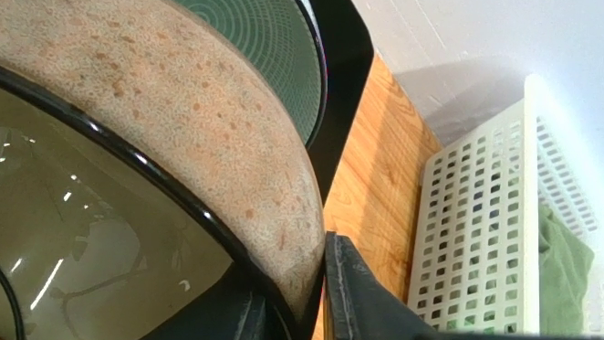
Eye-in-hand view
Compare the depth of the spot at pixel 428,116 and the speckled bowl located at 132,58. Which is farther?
the spot at pixel 428,116
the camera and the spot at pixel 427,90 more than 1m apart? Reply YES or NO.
NO
